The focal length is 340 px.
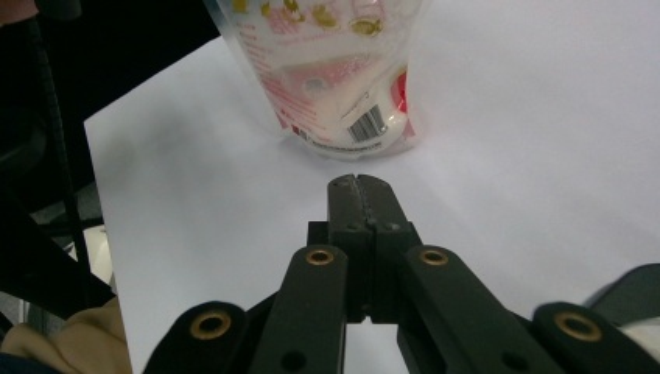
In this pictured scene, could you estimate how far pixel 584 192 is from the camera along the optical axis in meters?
0.200

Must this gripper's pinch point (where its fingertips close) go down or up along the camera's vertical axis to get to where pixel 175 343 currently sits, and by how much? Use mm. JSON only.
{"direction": "down", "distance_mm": 18}

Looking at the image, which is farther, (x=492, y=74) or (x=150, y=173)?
(x=150, y=173)

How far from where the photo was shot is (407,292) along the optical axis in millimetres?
74

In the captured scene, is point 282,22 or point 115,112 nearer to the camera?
point 282,22

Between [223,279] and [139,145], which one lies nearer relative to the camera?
[223,279]

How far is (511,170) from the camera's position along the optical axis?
221 mm

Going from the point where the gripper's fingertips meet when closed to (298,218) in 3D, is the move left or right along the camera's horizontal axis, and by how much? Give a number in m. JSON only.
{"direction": "left", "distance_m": 0.032}

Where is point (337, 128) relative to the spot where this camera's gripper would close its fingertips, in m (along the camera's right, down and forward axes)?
(-0.004, -0.043, 0.098)

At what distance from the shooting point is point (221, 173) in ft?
0.973

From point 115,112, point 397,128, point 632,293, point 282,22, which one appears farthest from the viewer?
point 115,112

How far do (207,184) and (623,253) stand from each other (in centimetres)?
29.0

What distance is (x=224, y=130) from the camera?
12.79 inches

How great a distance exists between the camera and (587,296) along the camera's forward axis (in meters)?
0.172

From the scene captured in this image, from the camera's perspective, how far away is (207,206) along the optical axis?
0.929 feet

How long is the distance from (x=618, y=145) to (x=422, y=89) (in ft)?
0.445

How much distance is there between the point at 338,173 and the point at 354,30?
0.117m

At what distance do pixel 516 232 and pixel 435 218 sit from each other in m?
0.047

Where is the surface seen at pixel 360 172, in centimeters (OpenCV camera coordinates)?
(2.3, -1.1, 25.5)

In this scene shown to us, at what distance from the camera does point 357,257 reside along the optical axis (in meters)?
0.084

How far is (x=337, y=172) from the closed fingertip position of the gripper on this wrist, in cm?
15.0

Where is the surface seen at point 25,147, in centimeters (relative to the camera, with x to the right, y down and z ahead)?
(-22.9, -3.0, 25.3)

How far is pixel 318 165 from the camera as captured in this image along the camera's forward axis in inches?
10.63

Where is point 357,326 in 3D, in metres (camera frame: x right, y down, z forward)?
(0.016, 0.082, 0.199)

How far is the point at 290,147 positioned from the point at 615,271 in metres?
0.229

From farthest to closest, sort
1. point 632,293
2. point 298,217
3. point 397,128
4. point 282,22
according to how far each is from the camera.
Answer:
point 298,217, point 397,128, point 282,22, point 632,293

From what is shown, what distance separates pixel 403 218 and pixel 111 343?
28.0cm
